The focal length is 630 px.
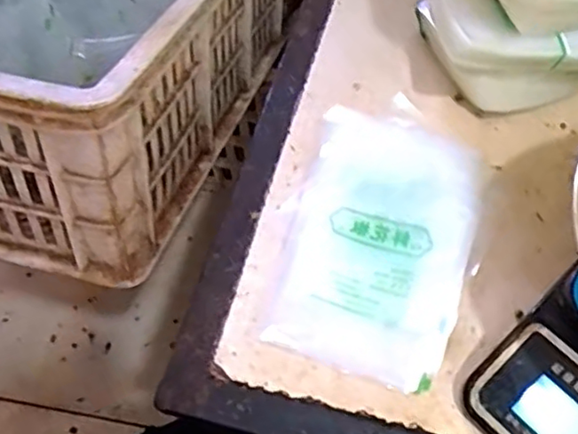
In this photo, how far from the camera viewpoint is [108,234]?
0.418 meters

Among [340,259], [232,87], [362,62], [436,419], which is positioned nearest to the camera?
[436,419]

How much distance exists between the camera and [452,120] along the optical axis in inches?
17.60

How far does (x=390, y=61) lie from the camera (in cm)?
47.8

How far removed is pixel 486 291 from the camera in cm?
38.6

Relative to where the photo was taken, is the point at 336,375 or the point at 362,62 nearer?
the point at 336,375

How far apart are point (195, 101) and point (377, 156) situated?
0.160m

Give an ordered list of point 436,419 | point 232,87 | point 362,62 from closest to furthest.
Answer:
1. point 436,419
2. point 362,62
3. point 232,87

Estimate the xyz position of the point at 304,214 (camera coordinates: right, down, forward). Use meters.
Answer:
(0.010, -0.001, 0.412)

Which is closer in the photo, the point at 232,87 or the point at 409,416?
the point at 409,416

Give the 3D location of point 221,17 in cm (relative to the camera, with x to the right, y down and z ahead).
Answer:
(-5.5, -16.2, 51.3)

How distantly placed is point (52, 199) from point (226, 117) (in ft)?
0.721

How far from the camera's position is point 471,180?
418 mm

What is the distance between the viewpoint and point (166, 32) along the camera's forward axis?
0.396 meters

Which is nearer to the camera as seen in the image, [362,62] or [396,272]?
[396,272]

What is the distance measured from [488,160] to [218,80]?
9.50 inches

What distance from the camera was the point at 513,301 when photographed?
1.280ft

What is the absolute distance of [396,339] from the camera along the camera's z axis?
0.371 metres

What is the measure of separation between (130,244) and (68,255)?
46mm

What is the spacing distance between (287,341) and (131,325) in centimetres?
52.2

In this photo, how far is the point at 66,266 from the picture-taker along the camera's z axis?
17.45 inches

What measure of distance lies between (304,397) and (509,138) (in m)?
0.229

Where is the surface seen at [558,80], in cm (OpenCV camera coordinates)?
(18.4, -9.3, 42.9)
